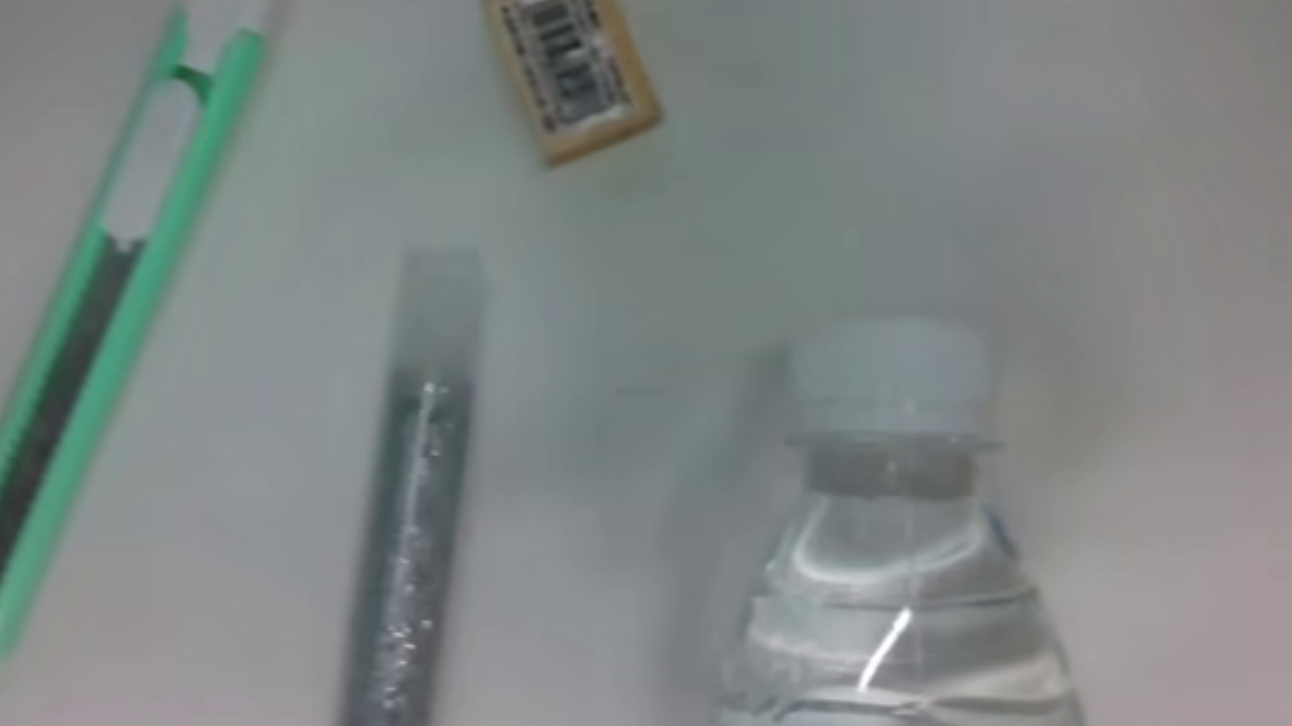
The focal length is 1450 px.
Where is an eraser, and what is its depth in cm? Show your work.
Position in the image: (574, 63)
Edge pixels: (508, 81), (628, 33)
Size in the image = √((628 - 508)² + (81 - 33)²) = 129 px
Physical size ≈ 2.2 cm
Distance = focal length × physical size / size in the image = 1450 × 2.2 / 129 = 24.7 cm
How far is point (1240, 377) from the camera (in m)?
0.25
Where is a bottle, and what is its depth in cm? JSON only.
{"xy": [897, 619], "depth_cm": 22.6}
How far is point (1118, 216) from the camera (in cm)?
25.3
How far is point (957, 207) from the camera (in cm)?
25.3
